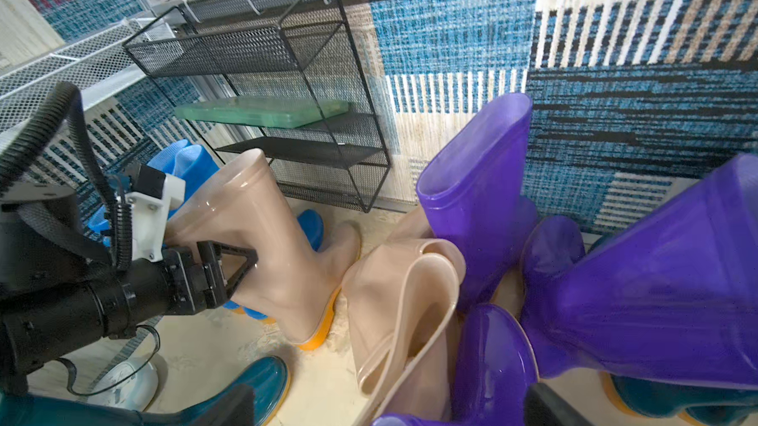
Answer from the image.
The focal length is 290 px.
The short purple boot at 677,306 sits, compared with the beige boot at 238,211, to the right in the photo.
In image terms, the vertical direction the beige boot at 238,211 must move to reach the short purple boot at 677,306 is down.
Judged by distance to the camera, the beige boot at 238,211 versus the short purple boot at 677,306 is farther.
